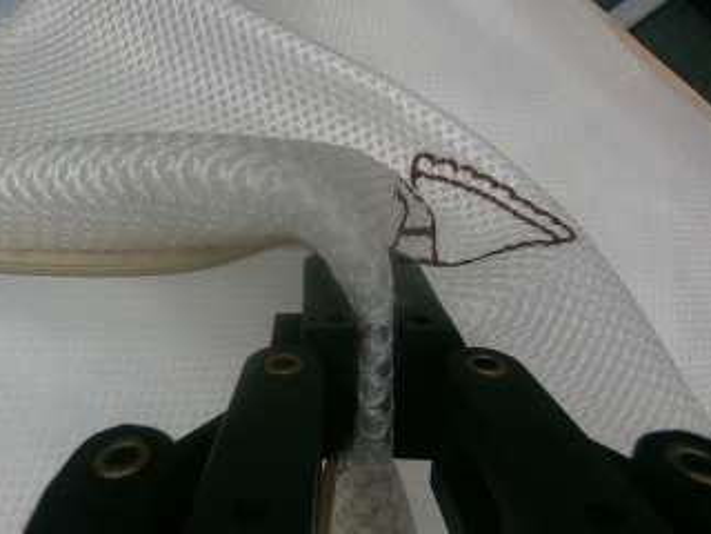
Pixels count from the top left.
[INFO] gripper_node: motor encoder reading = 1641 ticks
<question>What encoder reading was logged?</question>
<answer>1641 ticks</answer>
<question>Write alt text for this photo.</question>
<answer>A black gripper pinches a fold of white mesh marked with a brown stitched design.</answer>
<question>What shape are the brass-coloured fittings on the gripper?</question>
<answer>They are round rings with a hole in the middle.</answer>
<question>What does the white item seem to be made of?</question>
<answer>It seems to be made of mesh fabric.</answer>
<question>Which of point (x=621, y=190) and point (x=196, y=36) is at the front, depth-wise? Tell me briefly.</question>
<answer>Point (x=196, y=36) is closer to the camera.</answer>
